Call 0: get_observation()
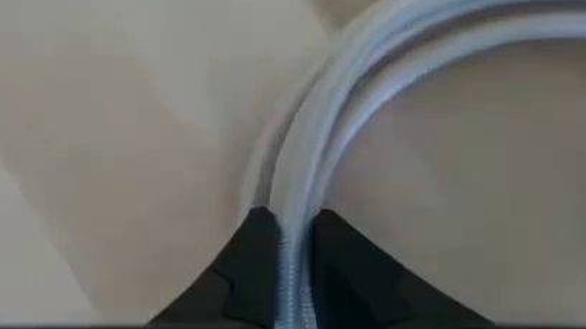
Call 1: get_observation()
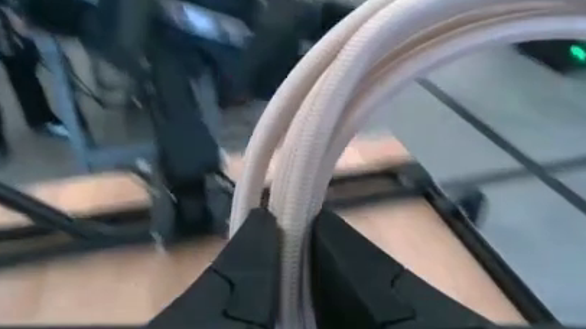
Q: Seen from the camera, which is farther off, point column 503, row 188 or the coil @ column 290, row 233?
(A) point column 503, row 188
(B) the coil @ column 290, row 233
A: (A) point column 503, row 188
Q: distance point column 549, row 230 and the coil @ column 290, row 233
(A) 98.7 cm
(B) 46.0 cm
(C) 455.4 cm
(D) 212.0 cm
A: (D) 212.0 cm
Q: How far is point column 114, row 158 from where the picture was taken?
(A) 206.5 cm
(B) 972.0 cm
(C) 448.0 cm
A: (A) 206.5 cm
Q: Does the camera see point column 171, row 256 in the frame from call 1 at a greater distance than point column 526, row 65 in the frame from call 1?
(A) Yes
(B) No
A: (B) No
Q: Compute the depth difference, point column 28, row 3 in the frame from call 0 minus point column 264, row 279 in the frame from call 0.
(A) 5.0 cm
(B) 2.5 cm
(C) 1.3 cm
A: (A) 5.0 cm
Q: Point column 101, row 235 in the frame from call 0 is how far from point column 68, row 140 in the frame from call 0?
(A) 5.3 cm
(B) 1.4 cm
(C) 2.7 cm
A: (C) 2.7 cm
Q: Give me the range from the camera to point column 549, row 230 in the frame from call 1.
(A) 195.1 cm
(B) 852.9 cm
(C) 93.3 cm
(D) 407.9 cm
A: (A) 195.1 cm
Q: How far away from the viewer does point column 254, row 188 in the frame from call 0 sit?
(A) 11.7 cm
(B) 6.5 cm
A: (A) 11.7 cm
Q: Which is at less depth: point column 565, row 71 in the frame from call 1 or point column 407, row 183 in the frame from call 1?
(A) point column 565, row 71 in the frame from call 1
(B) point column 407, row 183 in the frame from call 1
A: (B) point column 407, row 183 in the frame from call 1
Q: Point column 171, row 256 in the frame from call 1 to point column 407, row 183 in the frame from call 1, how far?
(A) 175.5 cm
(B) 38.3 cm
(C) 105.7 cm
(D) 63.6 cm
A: (B) 38.3 cm
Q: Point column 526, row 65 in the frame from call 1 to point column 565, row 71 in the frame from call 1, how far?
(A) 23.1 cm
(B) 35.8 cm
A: (A) 23.1 cm
